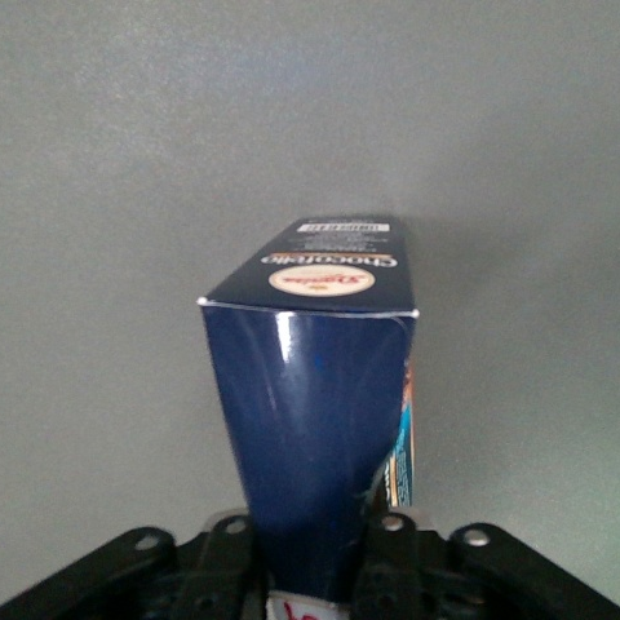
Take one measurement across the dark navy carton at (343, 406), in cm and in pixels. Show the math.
True size ≈ 3.6 cm
Endpoints: (227, 427), (409, 395)
Size in the image = √((409 − 227)² + (427 − 395)²) = 185 px
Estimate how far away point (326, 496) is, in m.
0.099
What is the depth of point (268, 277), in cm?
10.3
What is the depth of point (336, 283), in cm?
10.2
